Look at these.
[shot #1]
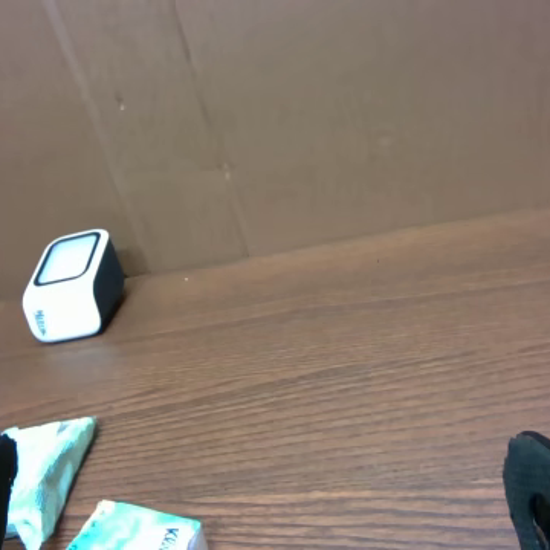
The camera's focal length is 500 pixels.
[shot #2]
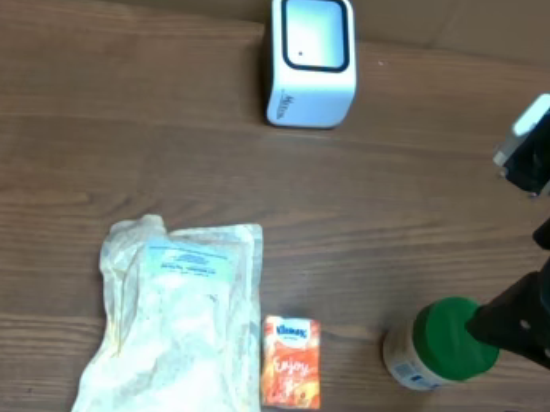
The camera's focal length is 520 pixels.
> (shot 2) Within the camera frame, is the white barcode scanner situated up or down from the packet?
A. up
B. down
A
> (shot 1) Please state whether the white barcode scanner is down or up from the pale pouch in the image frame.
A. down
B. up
B
